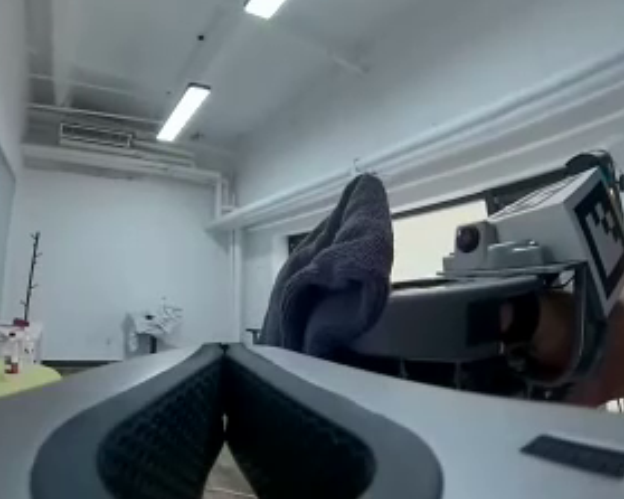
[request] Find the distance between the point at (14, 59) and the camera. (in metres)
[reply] approx. 1.88 meters
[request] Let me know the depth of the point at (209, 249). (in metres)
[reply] approx. 4.59 meters
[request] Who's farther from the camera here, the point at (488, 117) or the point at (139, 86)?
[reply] the point at (139, 86)
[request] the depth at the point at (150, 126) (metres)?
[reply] approx. 3.65 meters
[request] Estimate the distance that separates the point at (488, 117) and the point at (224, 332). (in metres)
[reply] approx. 4.01 meters
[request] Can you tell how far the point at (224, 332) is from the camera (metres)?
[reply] approx. 4.63 meters
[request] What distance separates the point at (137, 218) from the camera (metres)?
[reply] approx. 3.93 meters
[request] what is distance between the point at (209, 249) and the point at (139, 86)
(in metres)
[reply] approx. 2.40 meters
